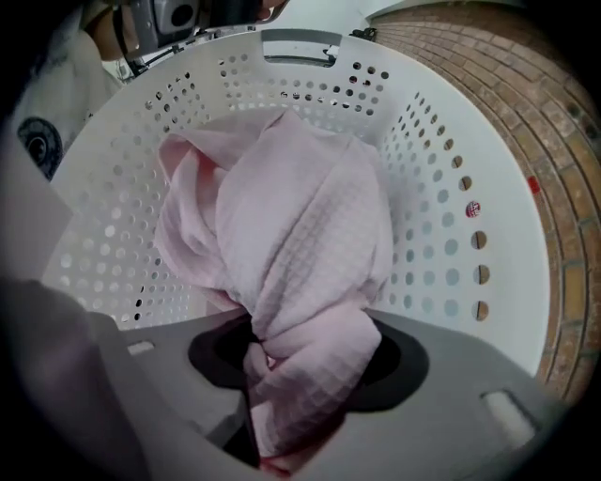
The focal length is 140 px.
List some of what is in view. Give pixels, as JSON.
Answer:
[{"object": "basket", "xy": [442, 188]}, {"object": "pink cloth", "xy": [300, 216]}]

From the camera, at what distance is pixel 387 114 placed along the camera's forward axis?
13.1 centimetres
